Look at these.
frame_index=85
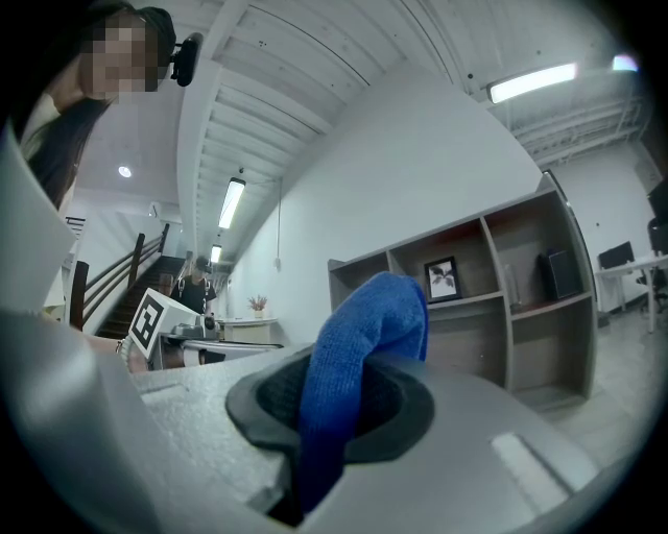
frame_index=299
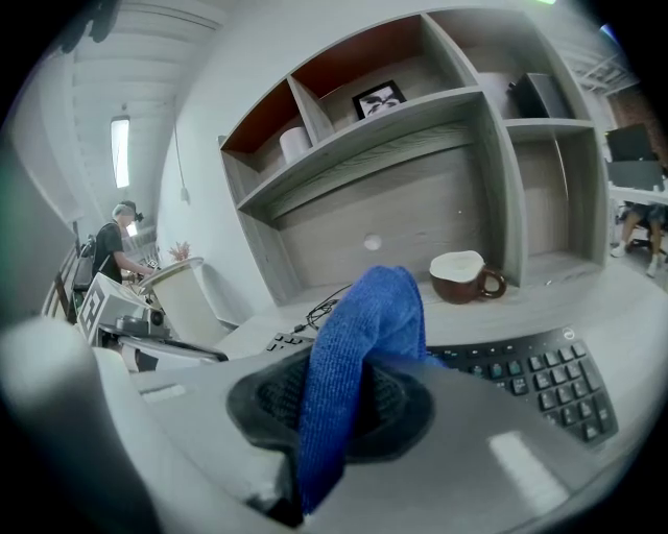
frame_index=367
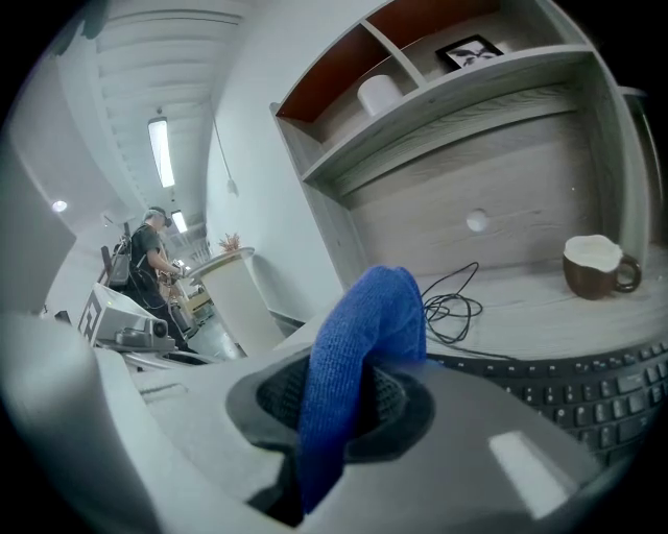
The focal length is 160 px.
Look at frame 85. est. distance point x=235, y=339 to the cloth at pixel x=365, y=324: 1.290 meters
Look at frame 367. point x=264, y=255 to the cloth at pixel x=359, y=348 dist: 1.234 meters
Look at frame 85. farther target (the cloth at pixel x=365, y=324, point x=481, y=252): point x=481, y=252
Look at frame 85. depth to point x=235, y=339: 0.991 meters
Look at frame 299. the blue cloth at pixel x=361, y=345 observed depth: 0.077 meters
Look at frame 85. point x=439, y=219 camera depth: 0.567 meters
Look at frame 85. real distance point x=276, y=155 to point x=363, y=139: 1.357 meters
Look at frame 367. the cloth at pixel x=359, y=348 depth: 0.074 meters
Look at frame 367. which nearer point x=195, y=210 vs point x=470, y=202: point x=470, y=202
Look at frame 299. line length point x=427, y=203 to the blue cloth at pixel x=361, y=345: 0.374 meters
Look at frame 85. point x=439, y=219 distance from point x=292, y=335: 1.325 meters
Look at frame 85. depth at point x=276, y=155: 1.742 meters
